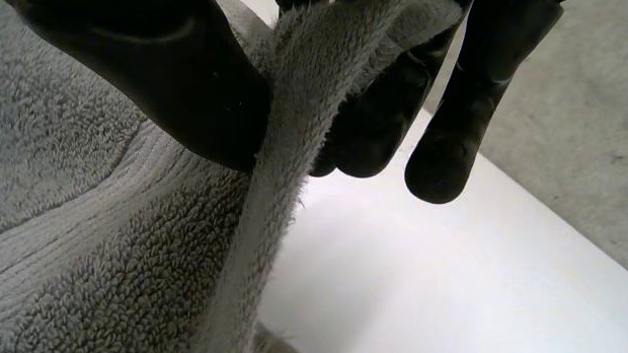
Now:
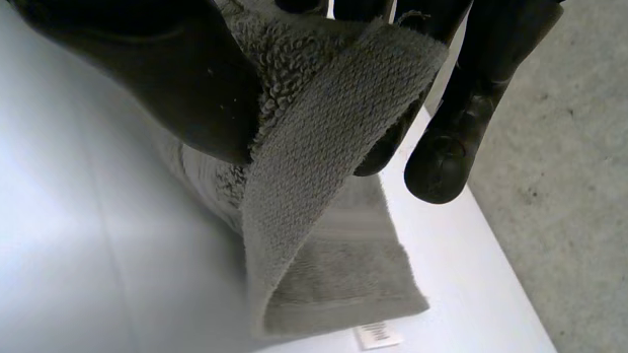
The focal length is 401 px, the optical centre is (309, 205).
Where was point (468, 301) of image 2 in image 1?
[464, 200]
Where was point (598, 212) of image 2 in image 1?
[541, 78]
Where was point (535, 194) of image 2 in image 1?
hidden
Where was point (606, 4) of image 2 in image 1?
out of view
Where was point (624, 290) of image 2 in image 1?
[591, 135]
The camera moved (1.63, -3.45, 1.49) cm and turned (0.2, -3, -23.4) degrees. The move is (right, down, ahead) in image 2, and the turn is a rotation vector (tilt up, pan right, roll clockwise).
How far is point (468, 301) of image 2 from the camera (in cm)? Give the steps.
In image 1: (464, 200)
Lens distortion: small
With the camera's turn undone = (464, 200) rotated by (-0.2, 3, 23.4) degrees = (477, 269)
Parallax in y = 269 - 301 = -32 px
Pixels from centre = 269 - 205 = 64 px
Depth = (focal length * move down - pixels from centre * move ahead) / parallax = (401 * (-3.45) - 64 * 1.49) / (-32) = (-1383.45 - 95.36) / (-32) = -1478.81 / (-32) = 46.2 cm
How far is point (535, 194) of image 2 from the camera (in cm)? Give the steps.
In image 1: hidden, so can't triangulate
Estimated depth: about 56.4 cm
